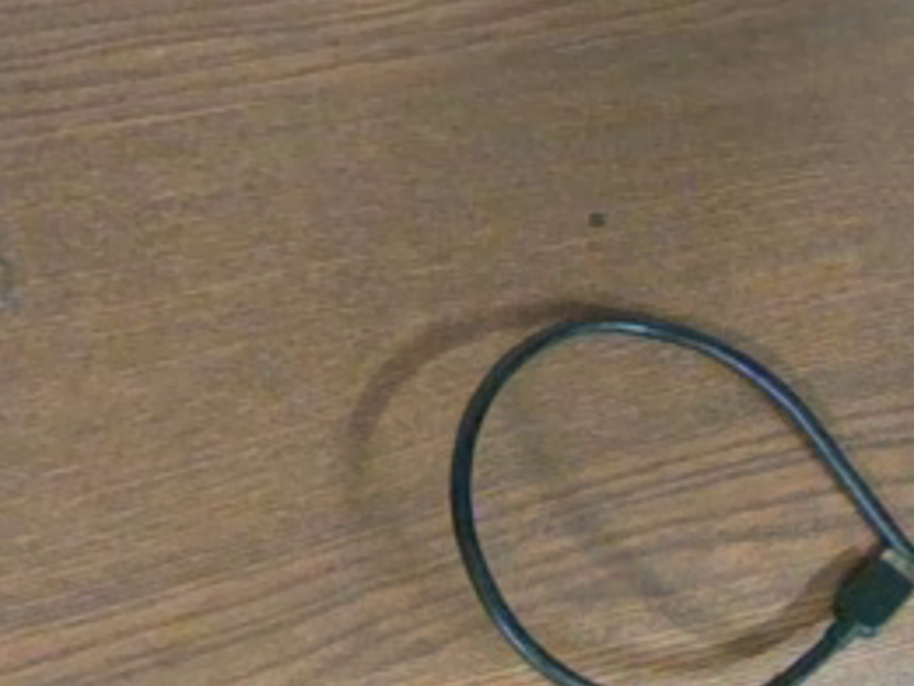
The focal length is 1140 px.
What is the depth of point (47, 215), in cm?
33.1
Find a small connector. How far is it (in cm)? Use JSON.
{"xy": [873, 589], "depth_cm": 33.2}
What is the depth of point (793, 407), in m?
0.341
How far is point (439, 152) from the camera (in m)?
0.346
